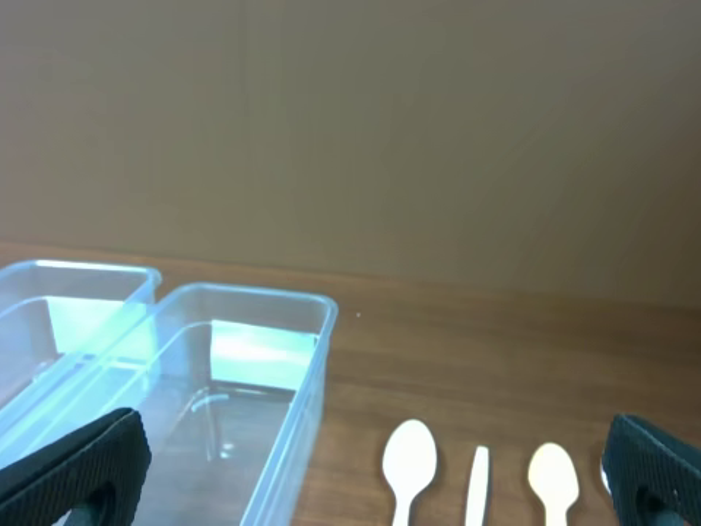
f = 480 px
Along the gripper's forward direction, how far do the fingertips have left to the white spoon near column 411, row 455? Looks like 18.3 cm.
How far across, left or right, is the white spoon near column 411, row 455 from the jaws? Approximately 2.5 cm to the right.
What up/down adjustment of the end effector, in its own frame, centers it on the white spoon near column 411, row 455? Move the gripper 20.0 cm down.
